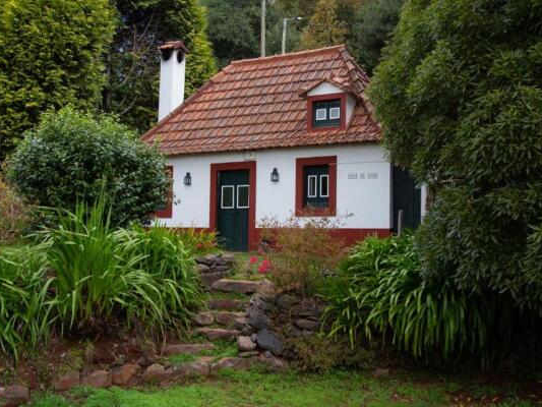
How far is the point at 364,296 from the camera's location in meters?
6.88

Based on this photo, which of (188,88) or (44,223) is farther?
(188,88)

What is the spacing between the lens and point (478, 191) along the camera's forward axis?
5.42 meters

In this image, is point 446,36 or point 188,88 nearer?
point 446,36

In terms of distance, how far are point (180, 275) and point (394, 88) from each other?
11.3 ft

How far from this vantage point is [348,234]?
12901mm

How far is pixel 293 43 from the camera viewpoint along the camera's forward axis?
2889 centimetres

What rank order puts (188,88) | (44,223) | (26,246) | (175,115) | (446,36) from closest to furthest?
(446,36) → (26,246) → (44,223) → (175,115) → (188,88)

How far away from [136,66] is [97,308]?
17.4 m

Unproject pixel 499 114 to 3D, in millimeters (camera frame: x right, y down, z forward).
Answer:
(1886, -733, 5027)

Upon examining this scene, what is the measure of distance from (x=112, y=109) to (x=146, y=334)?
16.4 m

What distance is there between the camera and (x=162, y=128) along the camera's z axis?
16.0m

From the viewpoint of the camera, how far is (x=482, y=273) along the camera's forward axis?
523 centimetres

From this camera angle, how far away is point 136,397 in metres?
5.73

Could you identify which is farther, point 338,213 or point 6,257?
point 338,213

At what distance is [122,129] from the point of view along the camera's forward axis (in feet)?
33.2

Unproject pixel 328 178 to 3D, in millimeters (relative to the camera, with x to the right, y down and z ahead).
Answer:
(1255, -539, 13268)

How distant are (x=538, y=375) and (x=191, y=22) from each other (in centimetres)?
1936

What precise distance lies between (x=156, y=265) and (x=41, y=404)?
2.36 m

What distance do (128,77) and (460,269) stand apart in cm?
1859

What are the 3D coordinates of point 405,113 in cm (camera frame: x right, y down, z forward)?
(148, -99, 672)

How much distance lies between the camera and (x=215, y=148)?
14403 mm

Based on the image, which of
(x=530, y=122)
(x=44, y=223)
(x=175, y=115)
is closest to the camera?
(x=530, y=122)
